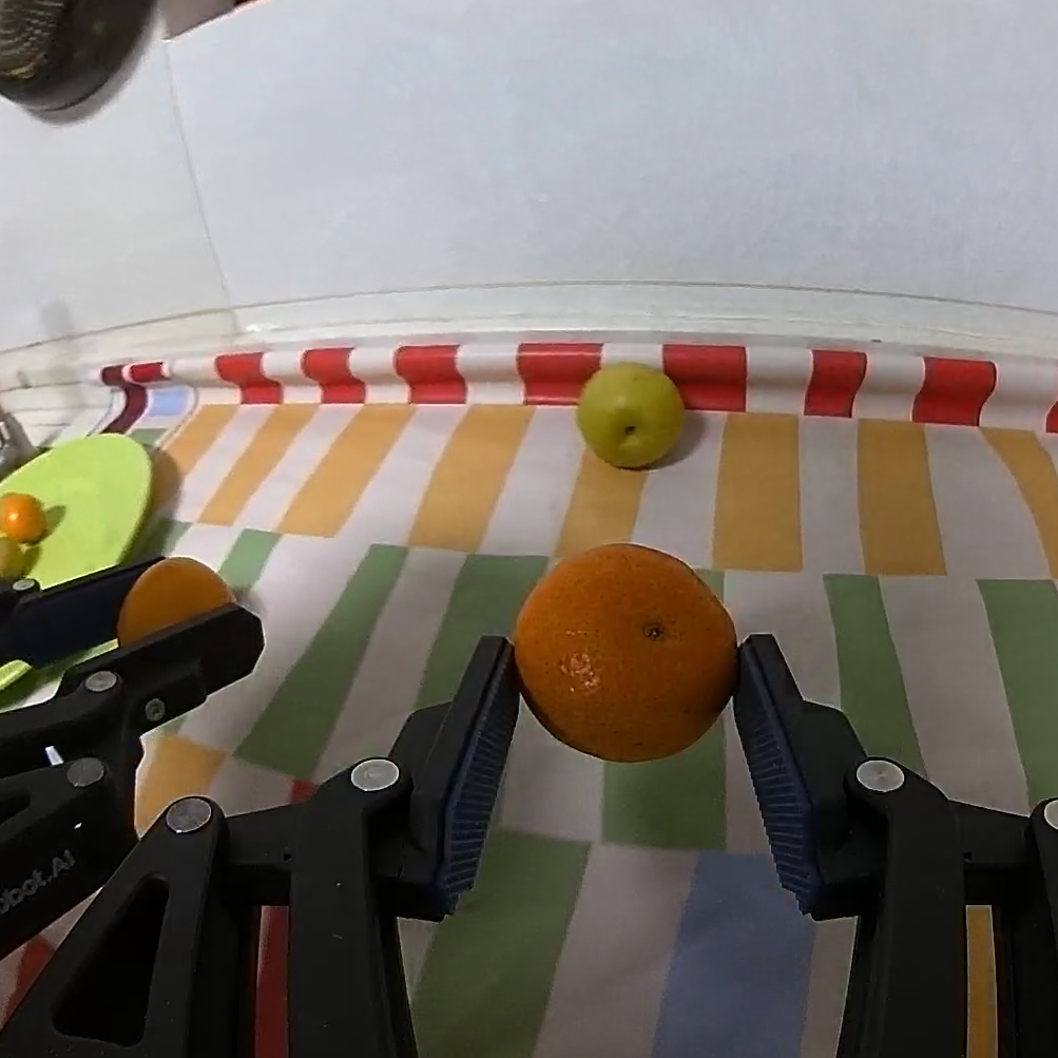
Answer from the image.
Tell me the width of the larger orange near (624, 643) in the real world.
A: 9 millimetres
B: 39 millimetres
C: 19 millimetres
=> B
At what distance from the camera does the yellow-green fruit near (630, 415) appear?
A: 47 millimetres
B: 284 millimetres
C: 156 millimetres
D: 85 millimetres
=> B
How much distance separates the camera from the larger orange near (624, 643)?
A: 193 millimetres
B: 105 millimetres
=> B
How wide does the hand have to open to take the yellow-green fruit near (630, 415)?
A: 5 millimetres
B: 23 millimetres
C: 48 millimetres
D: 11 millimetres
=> C
